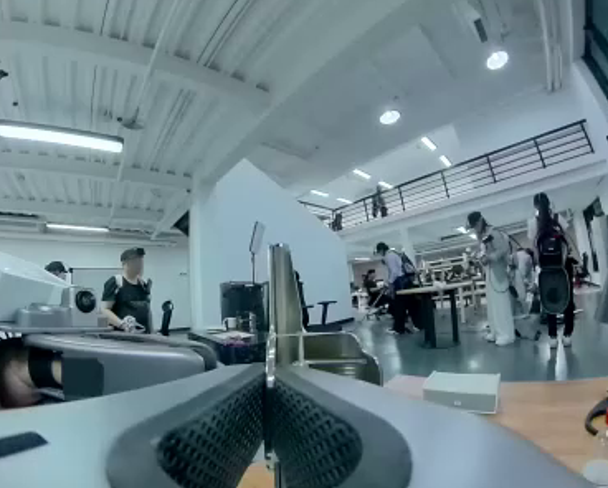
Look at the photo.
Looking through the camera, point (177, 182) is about 325 cm away.
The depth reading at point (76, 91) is 143 cm.
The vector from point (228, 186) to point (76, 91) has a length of 226 cm.
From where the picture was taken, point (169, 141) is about 251 cm away.
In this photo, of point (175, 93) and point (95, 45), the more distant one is point (175, 93).
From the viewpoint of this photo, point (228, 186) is 348 cm away.
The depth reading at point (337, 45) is 141 cm.
